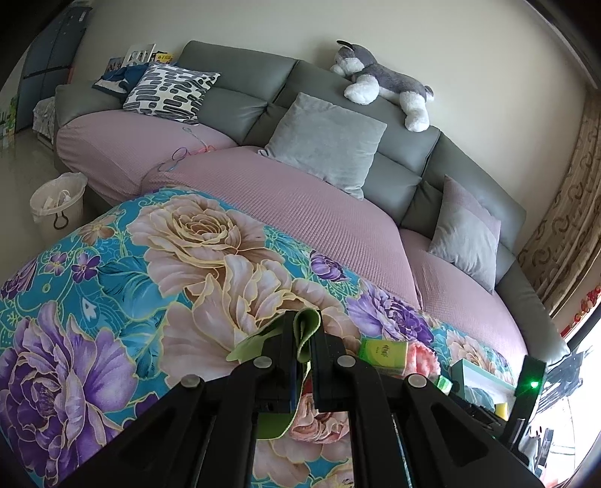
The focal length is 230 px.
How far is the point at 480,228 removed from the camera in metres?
0.719

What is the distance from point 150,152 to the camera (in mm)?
509

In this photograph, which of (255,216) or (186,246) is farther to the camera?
(255,216)

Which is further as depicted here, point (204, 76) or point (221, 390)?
point (204, 76)

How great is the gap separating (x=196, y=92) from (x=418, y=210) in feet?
3.660

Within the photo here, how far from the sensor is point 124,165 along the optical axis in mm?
469

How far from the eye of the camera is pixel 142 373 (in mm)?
155

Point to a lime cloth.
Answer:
(253, 347)

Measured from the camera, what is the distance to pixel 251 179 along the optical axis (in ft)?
1.788

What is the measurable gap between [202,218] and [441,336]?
49.6cm

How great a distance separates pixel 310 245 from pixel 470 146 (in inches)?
48.36

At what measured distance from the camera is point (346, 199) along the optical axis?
70.3cm

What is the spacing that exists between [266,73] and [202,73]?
0.317m

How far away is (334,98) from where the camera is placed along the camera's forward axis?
801 millimetres

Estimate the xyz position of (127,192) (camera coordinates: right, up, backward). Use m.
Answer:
(-0.466, 0.178, -0.478)

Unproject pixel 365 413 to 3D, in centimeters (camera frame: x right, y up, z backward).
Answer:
(1.8, -4.3, -5.1)

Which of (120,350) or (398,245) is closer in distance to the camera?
(120,350)

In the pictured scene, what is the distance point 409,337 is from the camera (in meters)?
0.346
